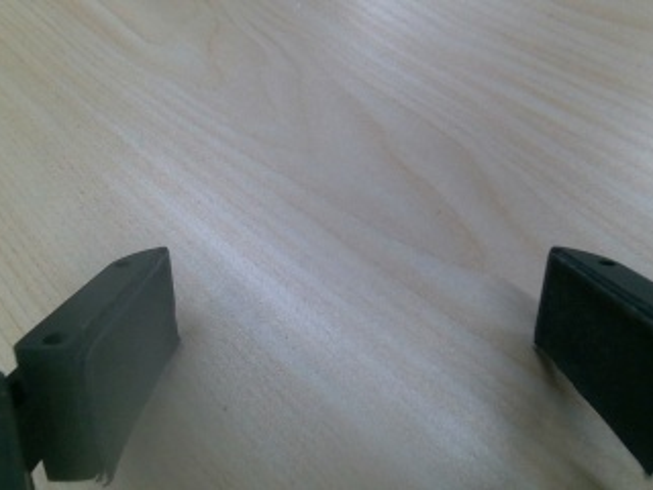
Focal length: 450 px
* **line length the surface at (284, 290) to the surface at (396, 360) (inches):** 1.2
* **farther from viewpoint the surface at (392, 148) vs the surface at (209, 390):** surface at (392, 148)
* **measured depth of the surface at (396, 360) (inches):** 3.9
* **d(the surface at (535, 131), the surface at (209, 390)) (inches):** 4.5
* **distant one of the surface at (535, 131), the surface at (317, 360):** surface at (535, 131)
